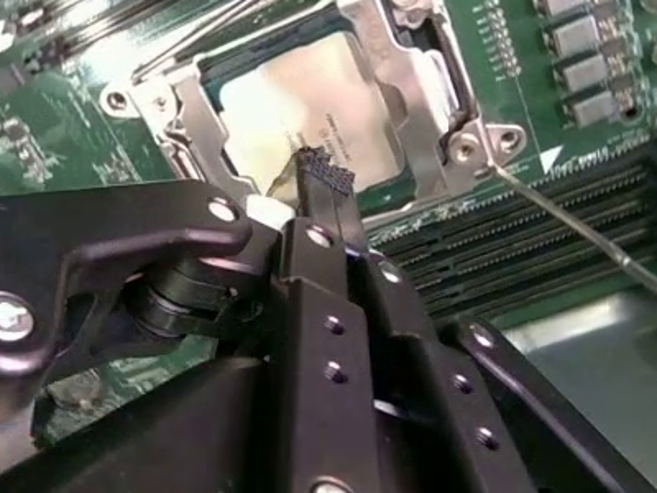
Operator: How far back from the lens is pixel (403, 465)? Measure in millimeters. A rough figure will do.
Robot: 86
Operator: Please tell me the depth of pixel (487, 225) as seen from the camera. Measure in millimeters. A rough figure will do.
Robot: 196
Operator: Measure the straight-line distance from the small flat square cpu @ (299, 105) to pixel (565, 204). Measure in millimeters. A rough figure will do.
Robot: 84
Operator: Give the depth of the small flat square cpu @ (299, 105) relative to the camera. Measure in millimeters. A rough figure will do.
Robot: 169
Operator: Work out how far pixel (316, 0) is from the camera's viewpoint. Measure in millimeters. A rough figure will do.
Robot: 162
Operator: How far off is pixel (472, 326) from pixel (487, 225)? Measure in millimeters. A rough figure will do.
Robot: 76
